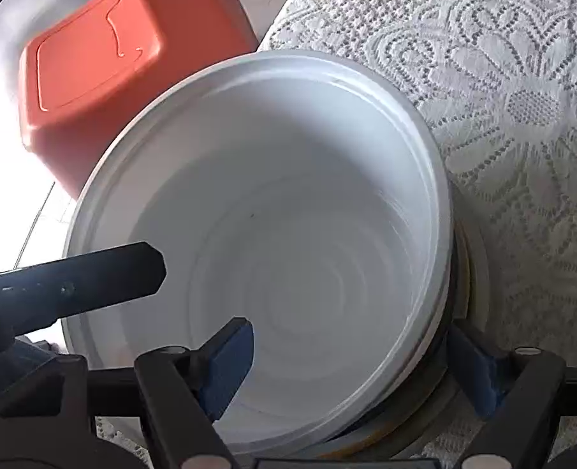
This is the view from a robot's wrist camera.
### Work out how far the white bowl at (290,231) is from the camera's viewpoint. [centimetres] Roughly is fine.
18 centimetres

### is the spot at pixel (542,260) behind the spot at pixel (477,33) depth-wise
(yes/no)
no

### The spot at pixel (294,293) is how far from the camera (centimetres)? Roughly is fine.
18 centimetres

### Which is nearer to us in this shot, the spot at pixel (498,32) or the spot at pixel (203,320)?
the spot at pixel (203,320)

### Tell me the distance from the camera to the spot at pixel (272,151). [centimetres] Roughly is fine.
18 centimetres

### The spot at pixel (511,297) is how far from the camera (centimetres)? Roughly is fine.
24 centimetres

